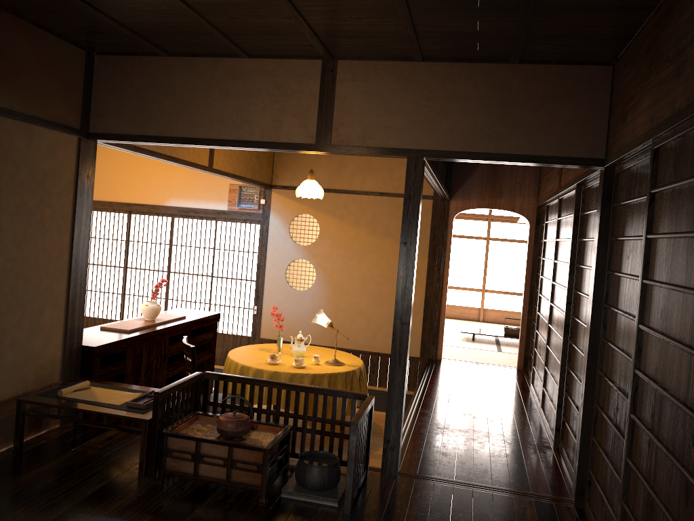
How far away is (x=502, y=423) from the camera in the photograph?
507 cm

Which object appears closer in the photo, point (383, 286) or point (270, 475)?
point (270, 475)

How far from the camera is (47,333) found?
13.1 feet

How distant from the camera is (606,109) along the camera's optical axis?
11.5ft

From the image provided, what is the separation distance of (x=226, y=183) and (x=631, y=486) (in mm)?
6563

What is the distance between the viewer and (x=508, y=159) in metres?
3.62

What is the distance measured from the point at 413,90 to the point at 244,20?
111 cm

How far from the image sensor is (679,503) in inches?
77.9

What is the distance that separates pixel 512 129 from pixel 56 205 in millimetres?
2971

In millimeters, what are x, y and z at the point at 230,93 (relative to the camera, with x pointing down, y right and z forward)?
(-992, -779, 4001)

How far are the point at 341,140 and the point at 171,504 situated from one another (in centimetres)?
232

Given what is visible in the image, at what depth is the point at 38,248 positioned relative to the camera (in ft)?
12.6

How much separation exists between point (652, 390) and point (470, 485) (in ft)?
5.63

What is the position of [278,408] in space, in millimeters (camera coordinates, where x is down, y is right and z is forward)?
(1065, -440, 3884)

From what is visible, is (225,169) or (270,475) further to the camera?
(225,169)

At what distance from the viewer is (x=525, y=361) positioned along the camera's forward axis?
24.1 feet

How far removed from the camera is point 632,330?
2.88m

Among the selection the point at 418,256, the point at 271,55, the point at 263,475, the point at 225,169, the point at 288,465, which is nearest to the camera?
the point at 263,475

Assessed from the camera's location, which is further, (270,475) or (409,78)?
(409,78)

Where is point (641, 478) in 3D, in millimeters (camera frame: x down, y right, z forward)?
(921, 1152, 2351)

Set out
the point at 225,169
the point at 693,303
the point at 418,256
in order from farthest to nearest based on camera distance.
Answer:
the point at 418,256, the point at 225,169, the point at 693,303

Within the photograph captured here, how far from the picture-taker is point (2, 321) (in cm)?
360

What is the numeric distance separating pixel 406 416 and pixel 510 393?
1.59m
